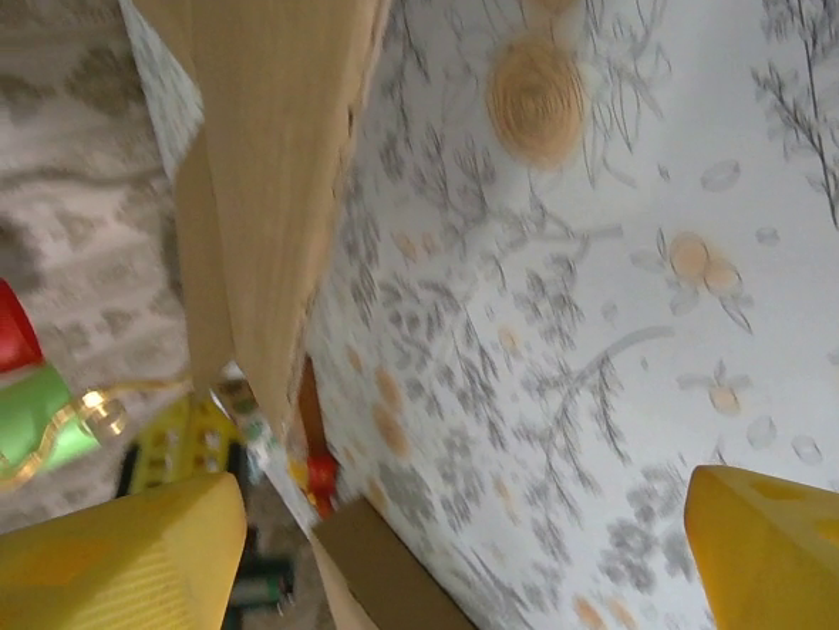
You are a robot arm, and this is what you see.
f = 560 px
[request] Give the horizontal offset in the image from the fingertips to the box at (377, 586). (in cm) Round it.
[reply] Left 6 centimetres
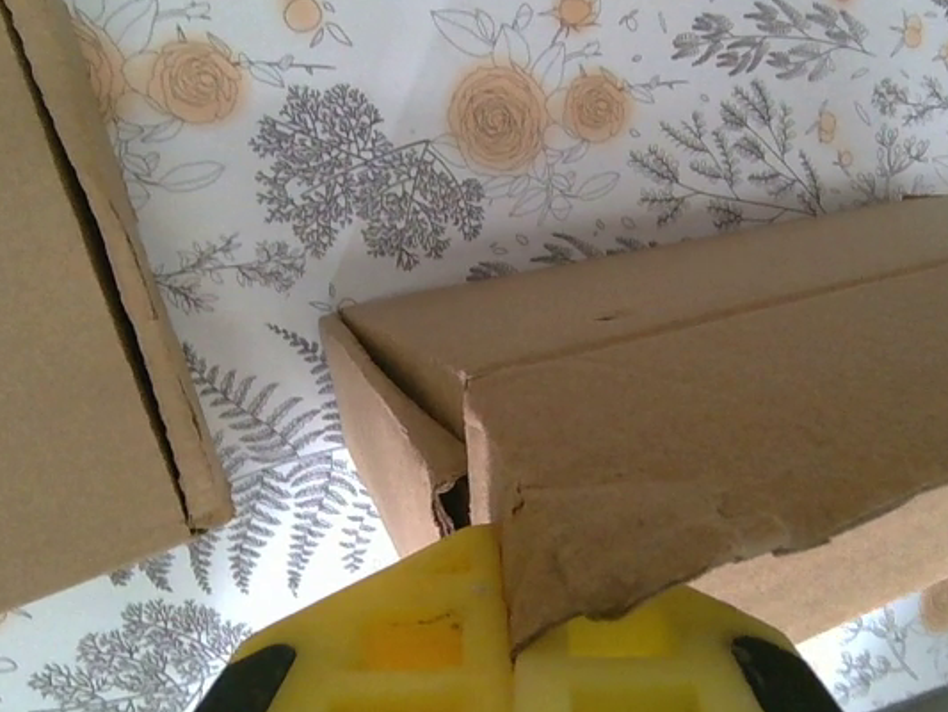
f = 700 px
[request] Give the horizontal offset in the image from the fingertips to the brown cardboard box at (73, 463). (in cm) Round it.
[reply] Left 11 centimetres
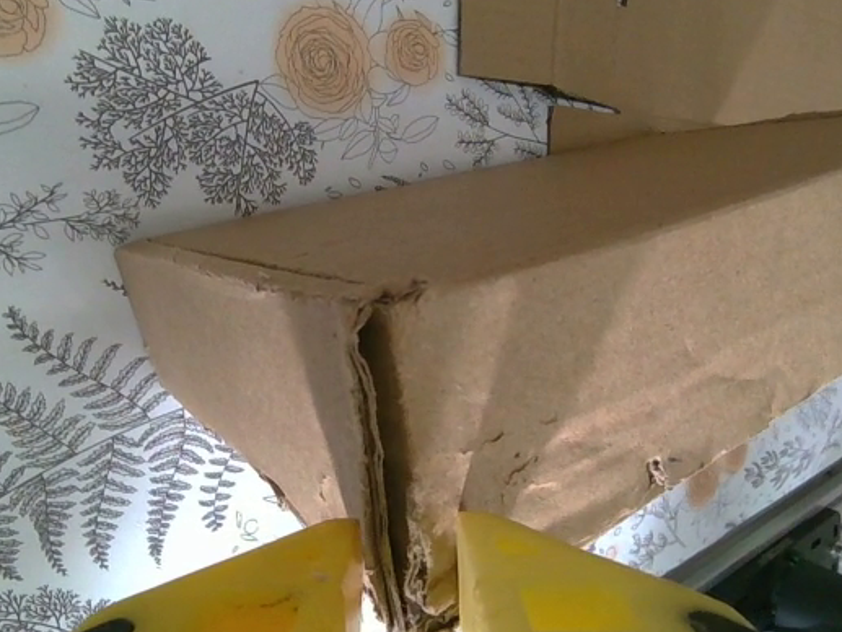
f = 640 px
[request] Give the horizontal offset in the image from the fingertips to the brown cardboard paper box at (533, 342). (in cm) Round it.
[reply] Right 2 centimetres
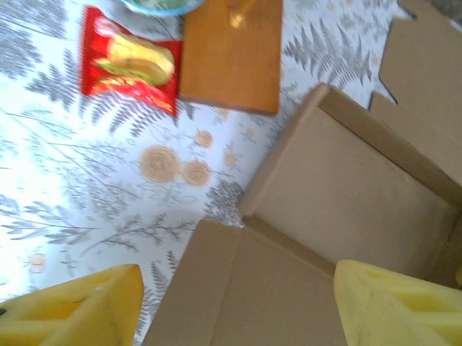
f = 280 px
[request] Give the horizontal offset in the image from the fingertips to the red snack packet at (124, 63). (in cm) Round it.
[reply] Left 11 centimetres
